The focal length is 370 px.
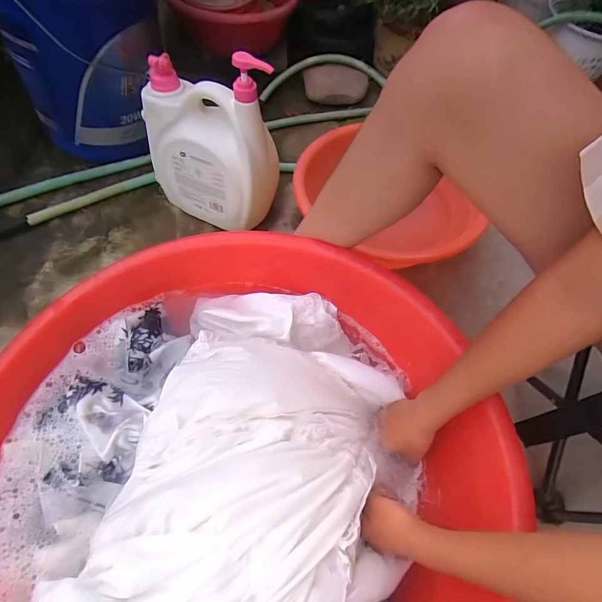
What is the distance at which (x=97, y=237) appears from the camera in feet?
2.449

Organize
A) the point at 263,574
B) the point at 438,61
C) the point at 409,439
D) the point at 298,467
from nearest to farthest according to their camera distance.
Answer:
1. the point at 438,61
2. the point at 263,574
3. the point at 298,467
4. the point at 409,439

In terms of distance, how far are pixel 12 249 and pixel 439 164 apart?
774 mm

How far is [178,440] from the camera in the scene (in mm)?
409

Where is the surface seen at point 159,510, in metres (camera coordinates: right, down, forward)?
(-0.134, 0.197, 0.349)

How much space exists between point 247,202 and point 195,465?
49.1 cm

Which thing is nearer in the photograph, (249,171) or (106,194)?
(249,171)

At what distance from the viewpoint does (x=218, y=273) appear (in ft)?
1.786

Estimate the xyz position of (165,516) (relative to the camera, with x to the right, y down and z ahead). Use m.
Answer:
(-0.126, 0.201, 0.345)

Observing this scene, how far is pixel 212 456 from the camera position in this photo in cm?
39.2

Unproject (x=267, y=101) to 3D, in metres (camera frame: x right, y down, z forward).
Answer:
(-0.095, -0.564, 1.046)

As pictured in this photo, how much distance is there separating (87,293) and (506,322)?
0.482 m

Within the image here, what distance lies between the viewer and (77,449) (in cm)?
41.9

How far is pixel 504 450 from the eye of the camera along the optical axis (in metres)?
0.386

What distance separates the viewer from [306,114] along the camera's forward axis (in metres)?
0.961

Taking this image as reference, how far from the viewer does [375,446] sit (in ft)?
1.564

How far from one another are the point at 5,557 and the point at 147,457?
15.1 cm

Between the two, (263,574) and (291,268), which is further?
(291,268)

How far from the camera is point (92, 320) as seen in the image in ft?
1.605

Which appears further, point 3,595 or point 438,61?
point 3,595

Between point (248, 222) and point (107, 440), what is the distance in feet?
1.530

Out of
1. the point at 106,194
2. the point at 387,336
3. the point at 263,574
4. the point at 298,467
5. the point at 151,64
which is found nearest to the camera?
the point at 263,574

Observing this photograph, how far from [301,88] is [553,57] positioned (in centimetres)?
90.9
